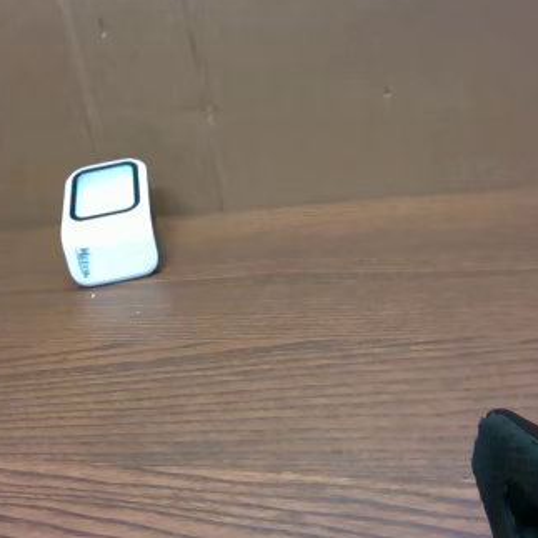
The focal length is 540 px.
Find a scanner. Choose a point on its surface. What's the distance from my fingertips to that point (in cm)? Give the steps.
Where the fingertips would meet: at (217, 434), depth ≈ 9.5 cm
Scanner: at (107, 224), depth ≈ 52.6 cm
Ahead = object depth - fingertip depth = 52.6 - 9.5 = 43.1 cm
Right of the fingertips ≈ -10.8 cm
Down from the fingertips ≈ -4.6 cm
Total distance = √(ahead² + right² + down²) = √(43.1² + (-10.8)² + (-4.6)²) = 44.7 cm
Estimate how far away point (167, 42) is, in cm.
58.7
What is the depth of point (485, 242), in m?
0.49
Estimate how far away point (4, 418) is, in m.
0.39
